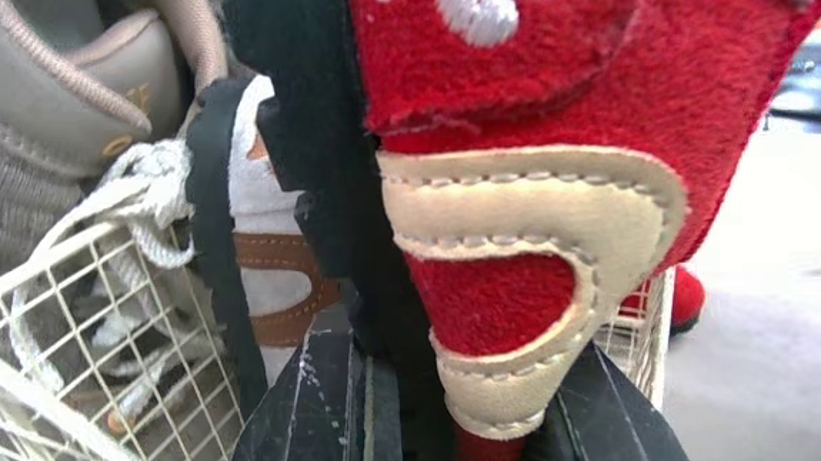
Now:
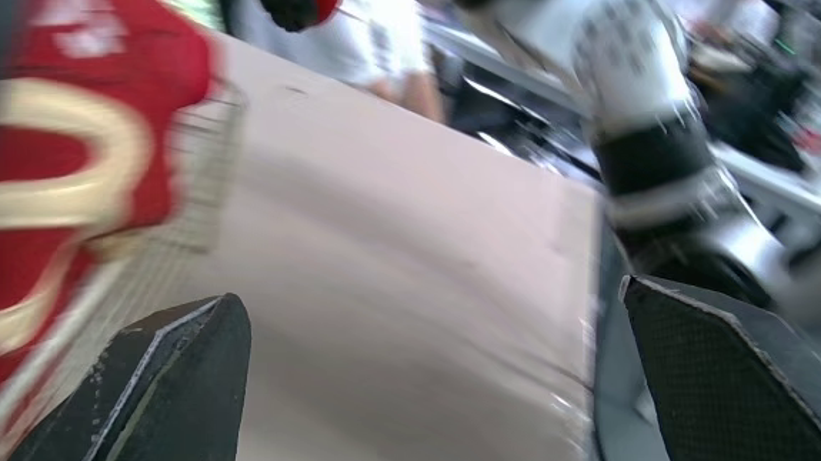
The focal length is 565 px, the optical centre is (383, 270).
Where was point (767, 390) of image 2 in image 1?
on the gripper
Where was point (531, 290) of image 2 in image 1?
out of view
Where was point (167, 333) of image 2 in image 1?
on the gripper
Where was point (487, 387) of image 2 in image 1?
out of view
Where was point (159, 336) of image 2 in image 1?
on the gripper
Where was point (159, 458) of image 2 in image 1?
on the gripper
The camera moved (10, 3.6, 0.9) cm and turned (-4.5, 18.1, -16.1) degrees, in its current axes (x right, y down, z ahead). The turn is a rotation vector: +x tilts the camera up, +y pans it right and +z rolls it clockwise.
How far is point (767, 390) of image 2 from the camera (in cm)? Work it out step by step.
Same point in image 1: it moves with the camera, so can't triangulate
Depth ≈ 6.4 cm
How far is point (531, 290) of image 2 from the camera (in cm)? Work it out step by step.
Same point in image 1: out of view, so can't triangulate
Depth ≈ 43.3 cm
